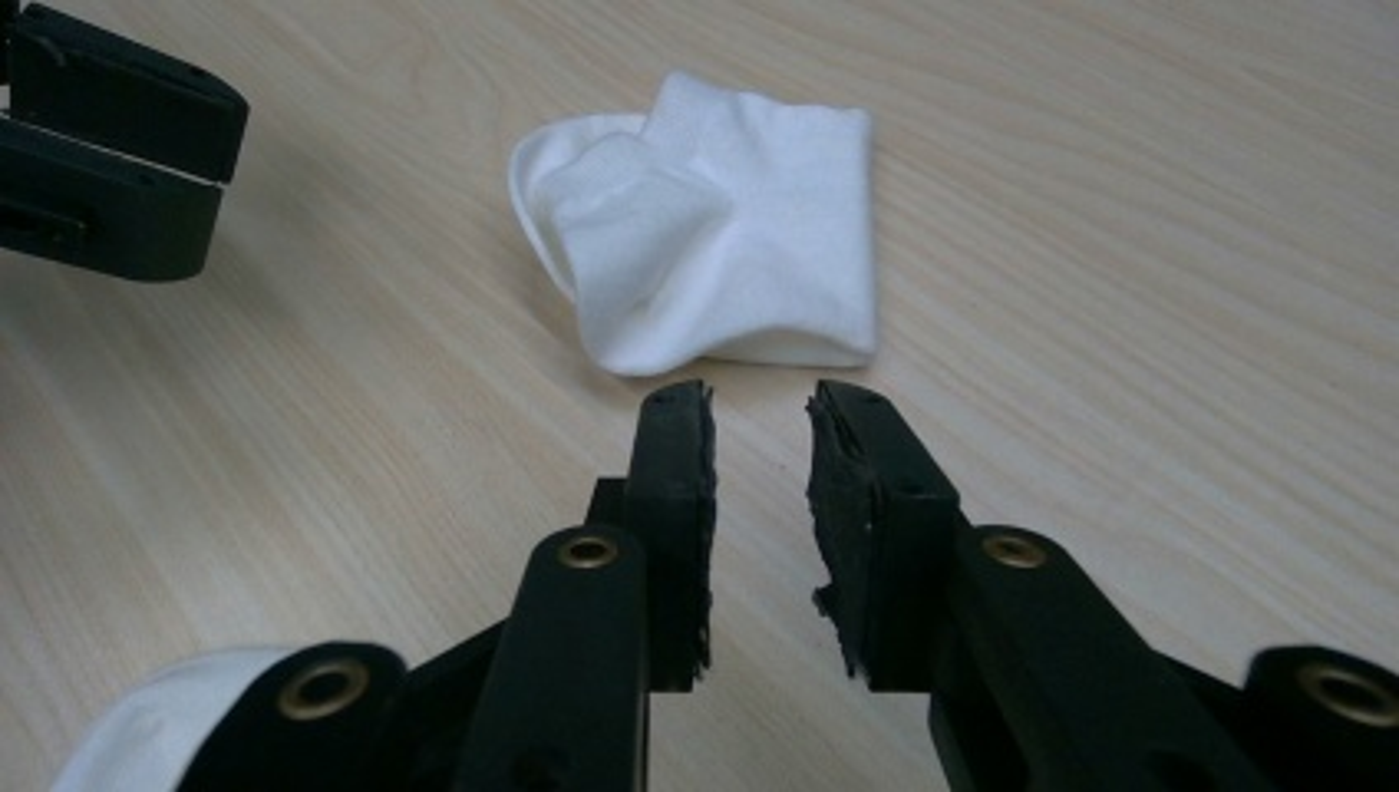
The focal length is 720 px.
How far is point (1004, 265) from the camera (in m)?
0.192
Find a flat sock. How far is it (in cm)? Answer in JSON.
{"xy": [156, 707], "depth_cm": 13.9}
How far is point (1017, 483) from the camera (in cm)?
16.4
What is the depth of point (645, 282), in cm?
16.6
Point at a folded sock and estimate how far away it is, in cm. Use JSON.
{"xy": [711, 226], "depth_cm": 17.7}
